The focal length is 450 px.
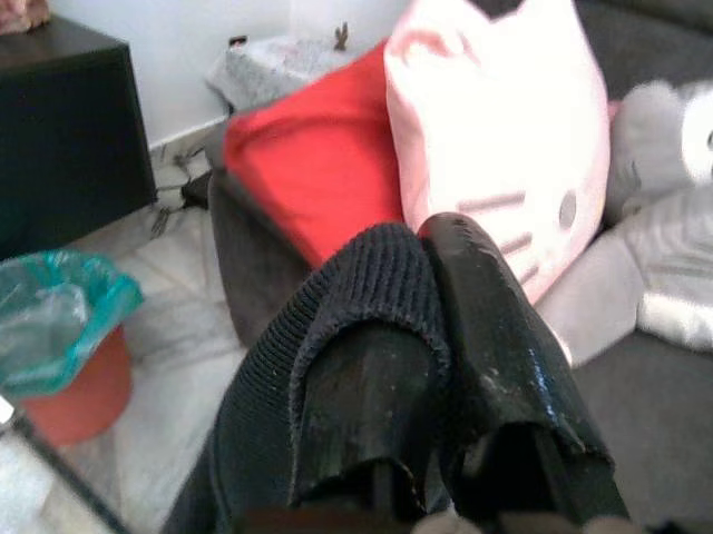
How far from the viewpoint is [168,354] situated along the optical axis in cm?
92.6

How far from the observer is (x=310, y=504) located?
6.2 centimetres

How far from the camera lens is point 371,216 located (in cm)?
47.7

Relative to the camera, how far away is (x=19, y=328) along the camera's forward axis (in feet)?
1.967

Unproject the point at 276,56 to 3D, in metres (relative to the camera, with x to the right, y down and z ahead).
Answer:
(-0.240, -0.596, 1.338)

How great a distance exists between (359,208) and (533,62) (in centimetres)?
21.1

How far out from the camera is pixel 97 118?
2.563 ft

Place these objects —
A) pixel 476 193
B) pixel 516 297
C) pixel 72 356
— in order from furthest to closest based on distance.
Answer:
pixel 72 356
pixel 476 193
pixel 516 297

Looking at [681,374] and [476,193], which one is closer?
[476,193]

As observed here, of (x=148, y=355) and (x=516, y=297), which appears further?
(x=148, y=355)

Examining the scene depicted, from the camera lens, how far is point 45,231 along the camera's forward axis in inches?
30.87

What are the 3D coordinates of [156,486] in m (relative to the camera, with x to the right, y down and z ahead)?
(-0.335, 0.380, 0.751)

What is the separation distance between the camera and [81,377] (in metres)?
0.673

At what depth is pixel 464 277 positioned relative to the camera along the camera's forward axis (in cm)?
6.9

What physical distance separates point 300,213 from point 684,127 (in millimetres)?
482

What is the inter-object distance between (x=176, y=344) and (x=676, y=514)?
2.800ft

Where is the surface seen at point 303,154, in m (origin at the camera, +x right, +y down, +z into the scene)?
(-0.055, -0.105, 0.458)

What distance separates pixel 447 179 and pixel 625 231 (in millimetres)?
254

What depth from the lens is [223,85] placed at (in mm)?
1406

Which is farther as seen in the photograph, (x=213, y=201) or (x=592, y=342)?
(x=213, y=201)

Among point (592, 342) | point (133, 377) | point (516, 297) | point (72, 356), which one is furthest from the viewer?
point (133, 377)

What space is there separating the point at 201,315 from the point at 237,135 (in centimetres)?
66.3

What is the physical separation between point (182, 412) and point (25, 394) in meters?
0.295
